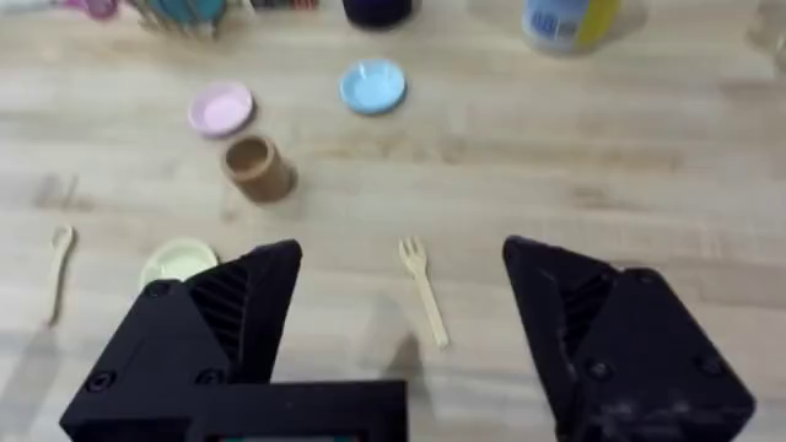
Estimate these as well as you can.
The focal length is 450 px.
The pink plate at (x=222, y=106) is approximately 7.8 cm in width.
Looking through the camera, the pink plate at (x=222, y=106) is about 55.6 cm away.
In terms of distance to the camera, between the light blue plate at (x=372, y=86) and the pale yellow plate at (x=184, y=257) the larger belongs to the light blue plate.
